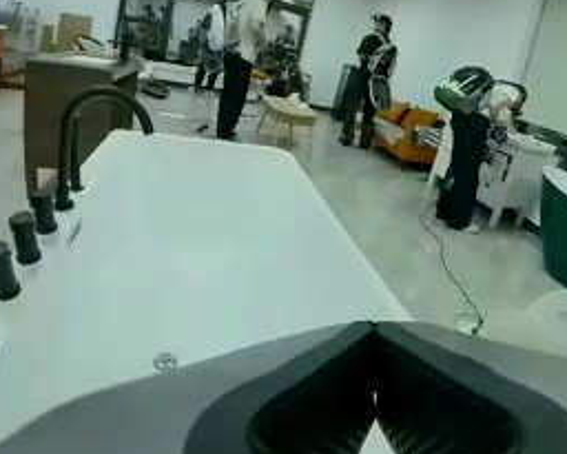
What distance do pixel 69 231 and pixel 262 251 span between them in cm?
76.6

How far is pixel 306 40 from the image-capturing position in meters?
4.668

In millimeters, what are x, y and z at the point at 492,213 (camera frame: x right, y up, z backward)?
(1719, 60, -2428)

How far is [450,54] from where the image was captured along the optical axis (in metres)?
3.377

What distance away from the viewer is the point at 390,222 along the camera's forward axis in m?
2.272

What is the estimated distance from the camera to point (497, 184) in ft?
7.618

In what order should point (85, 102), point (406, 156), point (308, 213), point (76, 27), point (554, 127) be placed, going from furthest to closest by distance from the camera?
point (76, 27) → point (406, 156) → point (554, 127) → point (308, 213) → point (85, 102)

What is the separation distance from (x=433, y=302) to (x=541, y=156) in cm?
173.3

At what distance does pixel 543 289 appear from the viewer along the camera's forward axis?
1.696 meters

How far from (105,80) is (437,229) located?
226.2 cm

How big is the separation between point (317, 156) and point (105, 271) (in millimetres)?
2692

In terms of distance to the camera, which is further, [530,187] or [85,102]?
[530,187]

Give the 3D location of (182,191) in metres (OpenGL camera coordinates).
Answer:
(-0.405, 0.134, -1.357)

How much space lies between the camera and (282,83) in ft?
14.962

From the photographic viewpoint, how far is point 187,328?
107.6cm

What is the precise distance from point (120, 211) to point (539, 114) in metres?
3.375

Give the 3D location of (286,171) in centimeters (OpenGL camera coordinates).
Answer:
(0.9, 21.3, -129.5)

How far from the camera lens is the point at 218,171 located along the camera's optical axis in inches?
53.96

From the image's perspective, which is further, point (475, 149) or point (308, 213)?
point (475, 149)

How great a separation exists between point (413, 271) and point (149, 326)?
4.383ft

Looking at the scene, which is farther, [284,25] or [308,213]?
[284,25]

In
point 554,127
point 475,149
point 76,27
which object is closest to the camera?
point 475,149

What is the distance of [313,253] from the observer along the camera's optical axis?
38.33 inches
